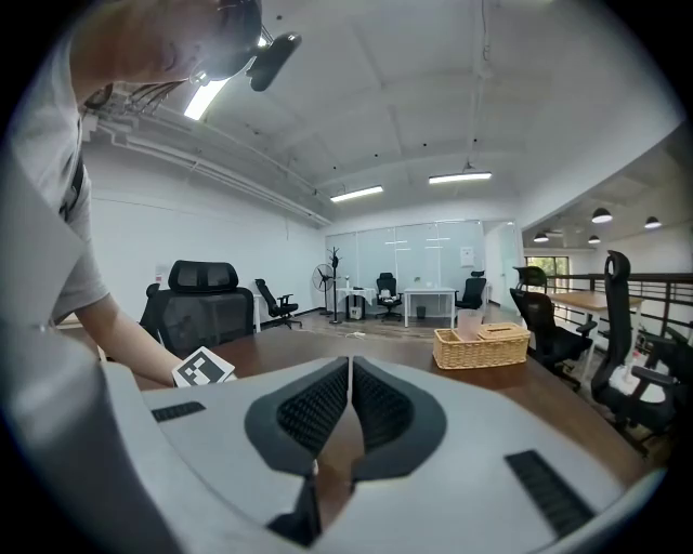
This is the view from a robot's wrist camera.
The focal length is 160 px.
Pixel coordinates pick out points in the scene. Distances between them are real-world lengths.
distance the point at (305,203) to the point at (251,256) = 205 centimeters.
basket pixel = (480,345)
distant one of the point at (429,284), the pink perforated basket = Can't see any pink perforated basket.
